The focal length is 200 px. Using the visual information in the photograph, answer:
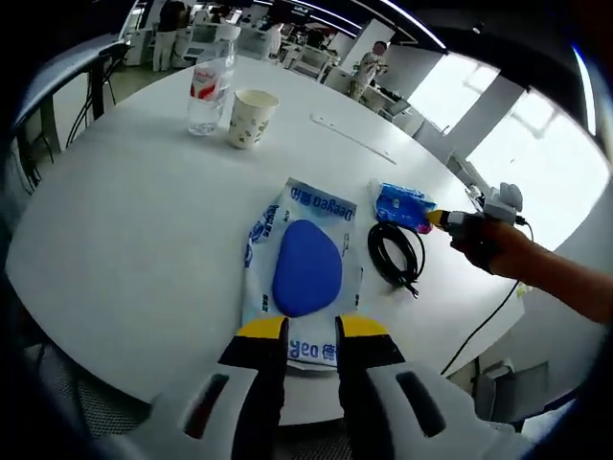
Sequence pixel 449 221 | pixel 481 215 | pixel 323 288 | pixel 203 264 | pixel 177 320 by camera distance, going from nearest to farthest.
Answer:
pixel 177 320
pixel 203 264
pixel 323 288
pixel 481 215
pixel 449 221

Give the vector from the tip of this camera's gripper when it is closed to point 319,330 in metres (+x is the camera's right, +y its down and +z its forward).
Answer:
(0.009, 0.046, 0.050)

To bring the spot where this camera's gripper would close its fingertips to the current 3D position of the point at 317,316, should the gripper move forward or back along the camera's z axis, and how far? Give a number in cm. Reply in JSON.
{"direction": "forward", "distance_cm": 6.1}

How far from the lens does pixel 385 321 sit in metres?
0.22

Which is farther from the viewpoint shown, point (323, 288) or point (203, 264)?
point (323, 288)

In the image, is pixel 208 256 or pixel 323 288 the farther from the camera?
pixel 323 288

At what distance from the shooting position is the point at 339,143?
447 millimetres

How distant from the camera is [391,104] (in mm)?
2760

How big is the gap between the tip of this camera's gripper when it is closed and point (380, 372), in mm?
72

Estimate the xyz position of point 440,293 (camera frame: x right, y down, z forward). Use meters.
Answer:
(0.237, 0.121, 0.307)

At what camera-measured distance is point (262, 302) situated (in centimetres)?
16.6

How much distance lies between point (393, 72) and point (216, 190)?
589.3 centimetres

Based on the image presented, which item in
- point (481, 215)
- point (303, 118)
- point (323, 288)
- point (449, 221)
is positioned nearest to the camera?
point (323, 288)

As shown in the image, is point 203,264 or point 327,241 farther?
point 327,241

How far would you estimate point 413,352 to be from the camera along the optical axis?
0.687 feet

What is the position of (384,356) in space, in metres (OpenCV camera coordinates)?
(0.031, 0.054, 0.070)

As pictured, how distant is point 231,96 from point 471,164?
9.664 feet

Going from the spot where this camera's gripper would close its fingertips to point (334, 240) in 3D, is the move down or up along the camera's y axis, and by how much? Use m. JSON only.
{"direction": "up", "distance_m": 0.036}

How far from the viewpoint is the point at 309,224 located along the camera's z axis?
9.40 inches

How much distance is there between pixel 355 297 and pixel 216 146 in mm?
281

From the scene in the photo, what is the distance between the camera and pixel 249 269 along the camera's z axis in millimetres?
177

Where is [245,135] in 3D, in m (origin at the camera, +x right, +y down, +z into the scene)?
(-0.096, -0.133, 0.257)

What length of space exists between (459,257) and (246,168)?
542 mm

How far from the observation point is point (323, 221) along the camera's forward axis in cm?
25.5

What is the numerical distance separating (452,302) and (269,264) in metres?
0.36

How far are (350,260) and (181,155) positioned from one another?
263 millimetres

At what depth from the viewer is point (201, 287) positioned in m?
0.15
